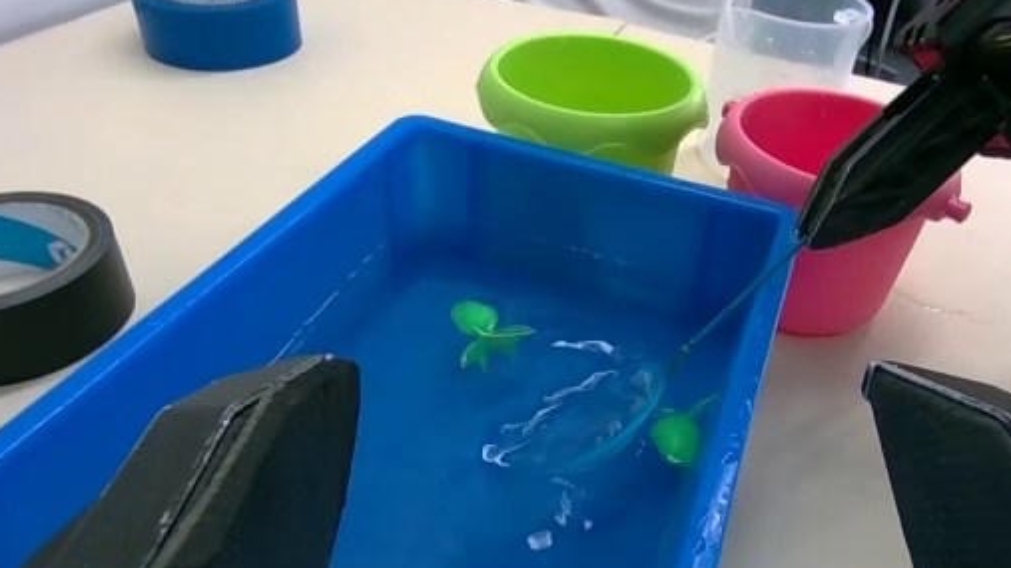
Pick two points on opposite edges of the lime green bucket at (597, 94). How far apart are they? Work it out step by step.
Real size ≈ 10.9 cm
Edge pixels: (485, 67), (704, 121)
Size in the image = √((704 − 485)² + (121 − 67)²) = 226 px
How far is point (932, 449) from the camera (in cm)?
8.3
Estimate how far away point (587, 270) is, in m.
0.369
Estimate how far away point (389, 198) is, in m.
0.354
